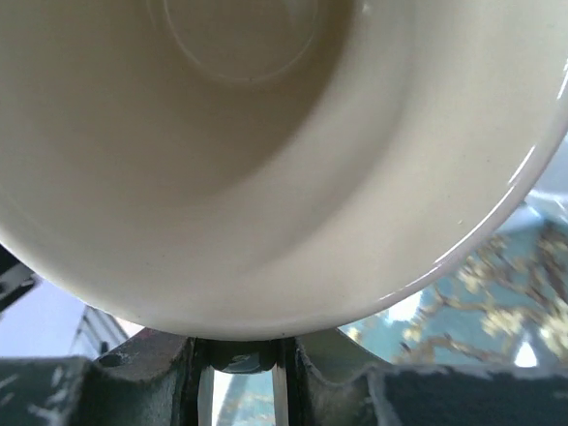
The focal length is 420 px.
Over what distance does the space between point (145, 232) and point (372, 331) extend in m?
0.322

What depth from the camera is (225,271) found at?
3.24 inches

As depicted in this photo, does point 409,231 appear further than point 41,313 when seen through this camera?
No

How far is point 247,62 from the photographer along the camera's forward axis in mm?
165

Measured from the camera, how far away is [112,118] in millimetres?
103

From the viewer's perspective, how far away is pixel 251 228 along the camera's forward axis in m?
0.094

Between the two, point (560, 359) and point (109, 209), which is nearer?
point (109, 209)

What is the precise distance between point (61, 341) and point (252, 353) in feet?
2.697

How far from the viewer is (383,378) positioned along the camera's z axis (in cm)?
3.4

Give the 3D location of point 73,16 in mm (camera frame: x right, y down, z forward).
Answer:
(-50, -46, 96)

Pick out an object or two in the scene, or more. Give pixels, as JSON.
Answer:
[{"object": "mug", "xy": [234, 149]}]

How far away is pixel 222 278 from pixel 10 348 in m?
0.834

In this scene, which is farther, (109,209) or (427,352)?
(427,352)

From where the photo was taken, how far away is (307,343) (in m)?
0.083

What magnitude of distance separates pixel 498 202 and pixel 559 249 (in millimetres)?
273

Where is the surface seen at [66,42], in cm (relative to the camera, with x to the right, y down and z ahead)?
(-5.0, -3.9, 9.2)

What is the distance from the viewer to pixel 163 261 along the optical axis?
0.263 feet

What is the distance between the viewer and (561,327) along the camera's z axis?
0.929ft
